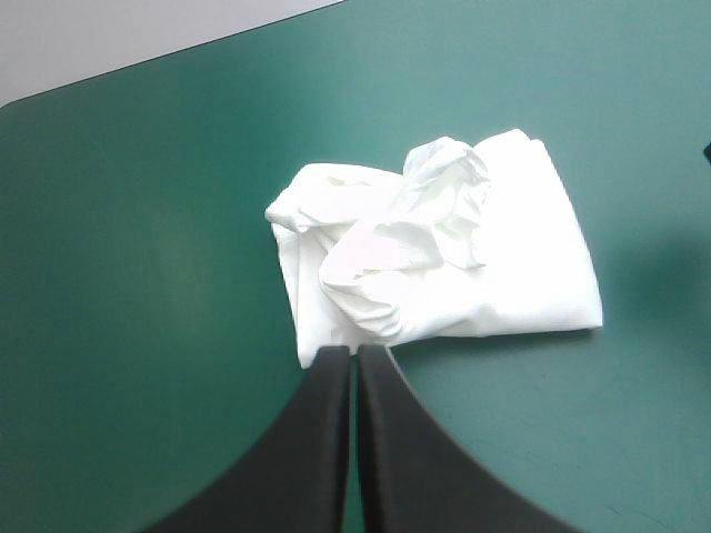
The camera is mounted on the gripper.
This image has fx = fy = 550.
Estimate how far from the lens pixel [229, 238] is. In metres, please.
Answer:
around 0.519 m
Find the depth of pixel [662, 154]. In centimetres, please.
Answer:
around 47.4 cm
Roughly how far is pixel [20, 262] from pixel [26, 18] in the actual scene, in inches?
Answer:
around 11.6 in
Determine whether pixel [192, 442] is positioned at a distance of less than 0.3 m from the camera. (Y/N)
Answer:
N
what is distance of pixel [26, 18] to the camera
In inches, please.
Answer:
around 25.1 in
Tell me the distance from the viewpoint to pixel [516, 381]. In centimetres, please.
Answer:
around 41.6 cm
